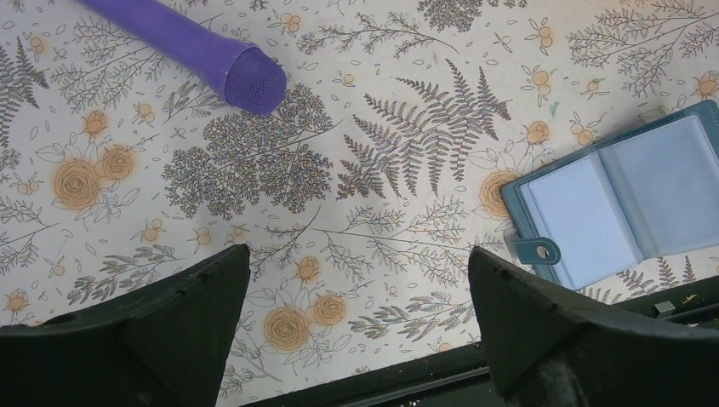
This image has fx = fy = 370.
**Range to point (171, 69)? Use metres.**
0.308

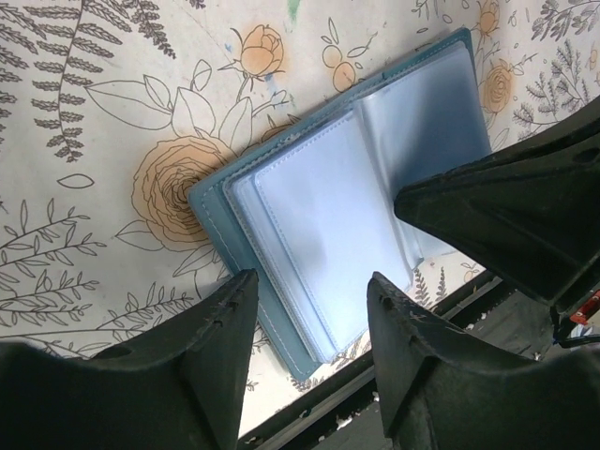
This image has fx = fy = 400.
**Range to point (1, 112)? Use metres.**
0.112

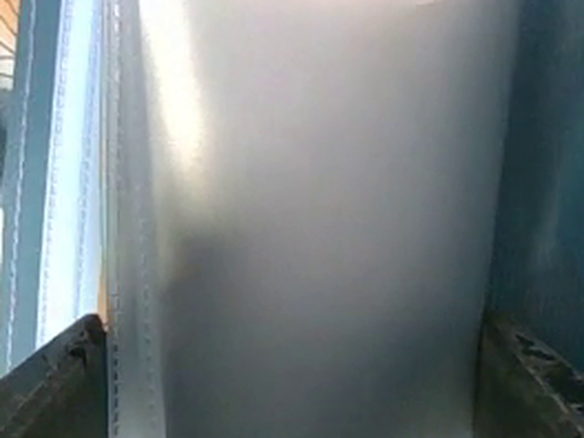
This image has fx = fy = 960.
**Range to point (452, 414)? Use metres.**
0.138

